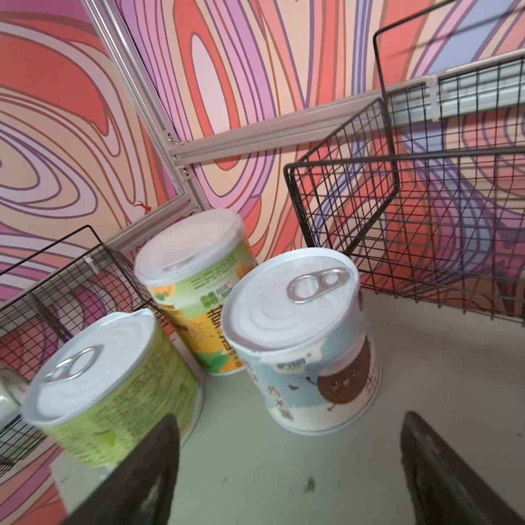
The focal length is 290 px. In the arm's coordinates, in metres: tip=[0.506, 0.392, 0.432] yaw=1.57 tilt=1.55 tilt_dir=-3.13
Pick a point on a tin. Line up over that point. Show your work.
Tin: pixel (294, 323)
Where the gripper would land: (328, 524)
Gap right in the picture: about 0.006 m (as if seen from straight overhead; perspective puts the point's pixel left of the landing spot)
Gap up in the picture: about 0.049 m
Picture right, in the arm's axes = (cos(yaw), sin(yaw)) = (cos(1.57), sin(1.57)) = (0.001, 1.000)
Picture up, in the arm's axes = (-sin(yaw), cos(yaw)) = (-1.000, 0.001)
Move = gap right * picture right + gap up * picture up = 0.006 * (0.001, 1.000) + 0.049 * (-1.000, 0.001) = (-0.049, 0.006) m
New position = tip + move = (0.506, 0.392) + (-0.049, 0.006) = (0.457, 0.398) m
Length of the move = sqrt((-0.049)^2 + 0.006^2) = 0.049 m
Lined up before the move (within 0.02 m)? 0.049 >= 0.02, so no
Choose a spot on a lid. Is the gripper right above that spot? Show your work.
Lid: pixel (195, 241)
Where the gripper would land: (328, 524)
Gap right in the picture: about -0.047 m
Gap up in the picture: about 0.109 m
Picture right, in the arm's axes = (cos(yaw), sin(yaw)) = (cos(1.57), sin(1.57)) = (0.001, 1.000)
Picture up, in the arm's axes = (-sin(yaw), cos(yaw)) = (-1.000, 0.001)
Move = gap right * picture right + gap up * picture up = -0.047 * (0.001, 1.000) + 0.109 * (-1.000, 0.001) = (-0.109, -0.047) m
New position = tip + move = (0.506, 0.392) + (-0.109, -0.047) = (0.397, 0.345) m
Length of the move = sqrt((-0.109)^2 + (-0.047)^2) = 0.119 m
Lined up (within 0.02 m)? 0.119 >= 0.02, so no
